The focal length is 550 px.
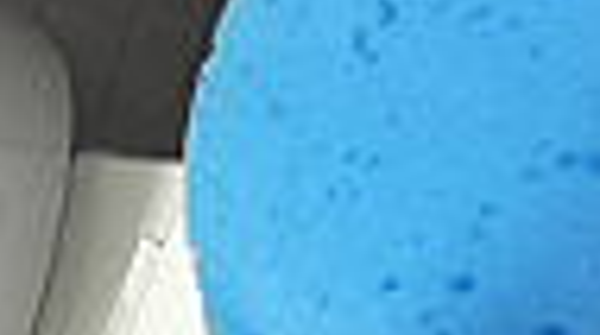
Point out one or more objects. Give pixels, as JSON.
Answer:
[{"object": "sponge", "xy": [502, 173]}]

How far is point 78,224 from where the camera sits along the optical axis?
32.6 cm

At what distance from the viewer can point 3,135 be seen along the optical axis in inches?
11.63

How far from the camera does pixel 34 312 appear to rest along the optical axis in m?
0.32

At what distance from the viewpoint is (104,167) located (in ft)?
1.07

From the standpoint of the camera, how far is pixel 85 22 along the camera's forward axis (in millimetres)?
469

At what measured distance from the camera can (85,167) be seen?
0.34 metres

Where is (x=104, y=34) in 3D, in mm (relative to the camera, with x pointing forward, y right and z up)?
(482, -171, 115)

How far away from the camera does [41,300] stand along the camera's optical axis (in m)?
0.33

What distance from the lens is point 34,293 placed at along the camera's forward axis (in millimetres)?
317
